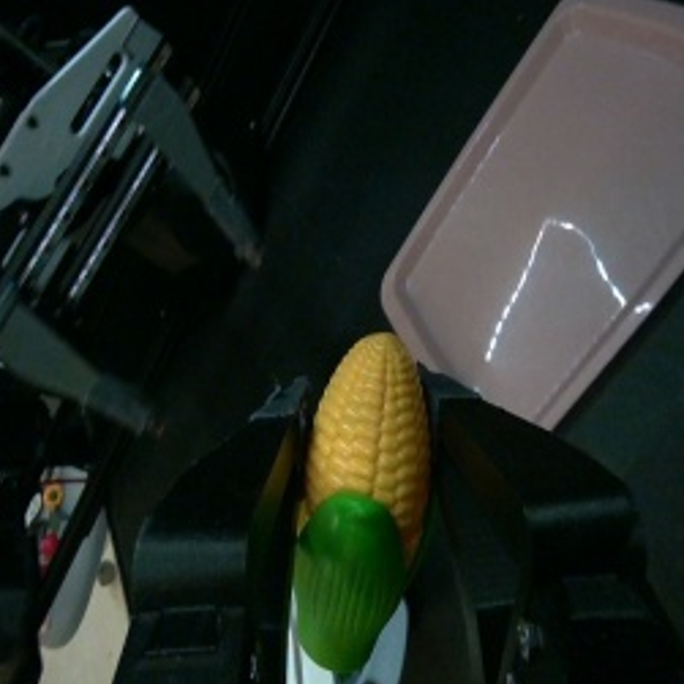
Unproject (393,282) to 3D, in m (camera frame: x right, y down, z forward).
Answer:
(0.039, -0.034, 0.321)

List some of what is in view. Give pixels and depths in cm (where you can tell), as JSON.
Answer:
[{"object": "pink plat", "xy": [551, 216], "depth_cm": 26.4}, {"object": "corn", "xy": [361, 489]}]

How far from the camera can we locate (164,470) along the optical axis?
1.544 ft

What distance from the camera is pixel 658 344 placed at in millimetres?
218

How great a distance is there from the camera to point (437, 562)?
263mm

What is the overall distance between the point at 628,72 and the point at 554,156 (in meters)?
0.05

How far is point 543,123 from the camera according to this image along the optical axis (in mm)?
280

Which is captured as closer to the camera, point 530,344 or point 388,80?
point 530,344

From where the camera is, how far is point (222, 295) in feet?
1.53

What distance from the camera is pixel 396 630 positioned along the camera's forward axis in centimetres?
27.0

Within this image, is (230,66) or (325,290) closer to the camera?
(325,290)

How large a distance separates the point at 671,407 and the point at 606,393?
2.8 cm

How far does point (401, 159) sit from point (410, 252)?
69 millimetres

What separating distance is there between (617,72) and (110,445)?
0.58 m

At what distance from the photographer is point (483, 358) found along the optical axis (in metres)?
0.27

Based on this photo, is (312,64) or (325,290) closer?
(325,290)

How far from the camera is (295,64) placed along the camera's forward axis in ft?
1.50

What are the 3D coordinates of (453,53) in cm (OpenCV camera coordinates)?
(8.9, -17.3, 33.9)
